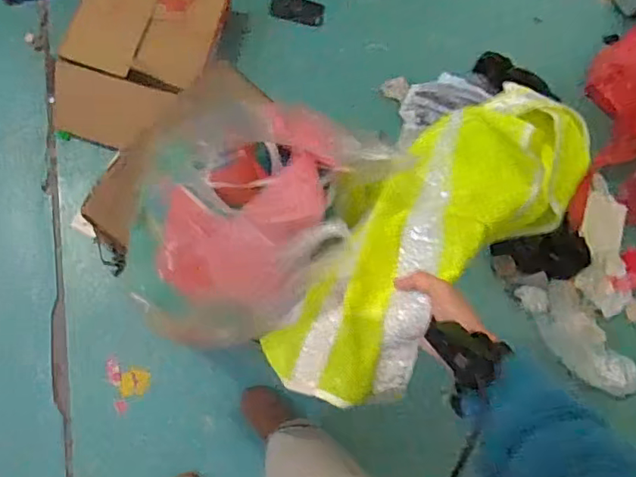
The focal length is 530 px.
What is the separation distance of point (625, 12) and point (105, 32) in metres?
1.41

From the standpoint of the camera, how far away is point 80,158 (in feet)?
4.21

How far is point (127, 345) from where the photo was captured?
124.2cm

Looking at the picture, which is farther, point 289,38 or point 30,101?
point 289,38

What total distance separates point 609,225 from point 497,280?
13.17 inches

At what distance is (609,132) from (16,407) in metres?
1.67

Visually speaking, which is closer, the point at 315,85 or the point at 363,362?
the point at 363,362

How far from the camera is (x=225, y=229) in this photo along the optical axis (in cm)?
63.0

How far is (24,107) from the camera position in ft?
4.57

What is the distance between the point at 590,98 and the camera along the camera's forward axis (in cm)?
151.1

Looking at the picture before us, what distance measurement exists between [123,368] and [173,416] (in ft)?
0.55

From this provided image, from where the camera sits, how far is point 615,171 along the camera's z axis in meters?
1.49

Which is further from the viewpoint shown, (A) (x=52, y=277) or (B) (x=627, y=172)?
(B) (x=627, y=172)

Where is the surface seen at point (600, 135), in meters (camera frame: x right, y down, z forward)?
(0.726, -0.270, 1.499)

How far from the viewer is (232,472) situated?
4.008 feet

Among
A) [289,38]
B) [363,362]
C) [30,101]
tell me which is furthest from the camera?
[289,38]

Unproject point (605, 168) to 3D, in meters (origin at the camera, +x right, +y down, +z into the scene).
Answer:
(0.731, -0.181, 1.487)

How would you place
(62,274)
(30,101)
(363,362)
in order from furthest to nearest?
(30,101) → (62,274) → (363,362)

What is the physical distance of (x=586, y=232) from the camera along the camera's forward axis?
1464mm

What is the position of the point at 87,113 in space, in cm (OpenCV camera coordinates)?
(-58.0, -31.3, 127.2)

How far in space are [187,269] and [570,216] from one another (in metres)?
1.17

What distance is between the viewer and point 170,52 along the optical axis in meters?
1.30

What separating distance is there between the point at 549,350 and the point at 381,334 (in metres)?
1.00
